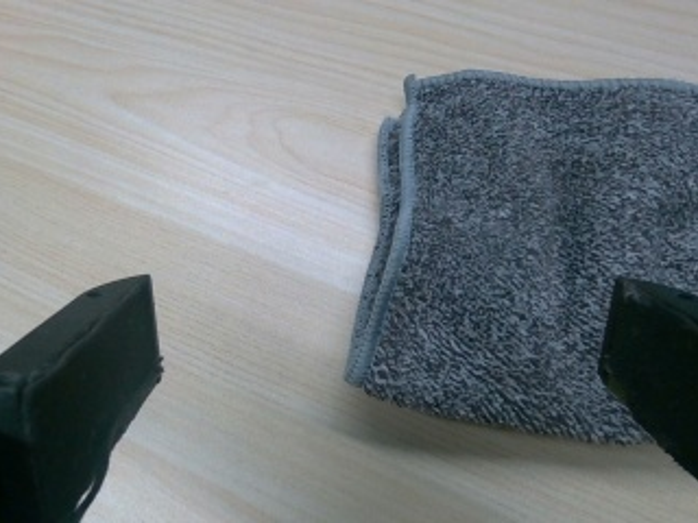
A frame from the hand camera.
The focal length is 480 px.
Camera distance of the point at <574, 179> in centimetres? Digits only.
18.4
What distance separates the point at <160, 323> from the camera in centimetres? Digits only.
18.0
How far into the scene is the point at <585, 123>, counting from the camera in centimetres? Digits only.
19.4
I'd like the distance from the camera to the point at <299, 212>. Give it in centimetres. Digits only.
20.3
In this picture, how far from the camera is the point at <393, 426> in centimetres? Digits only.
16.2
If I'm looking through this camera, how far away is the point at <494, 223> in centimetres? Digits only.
17.9
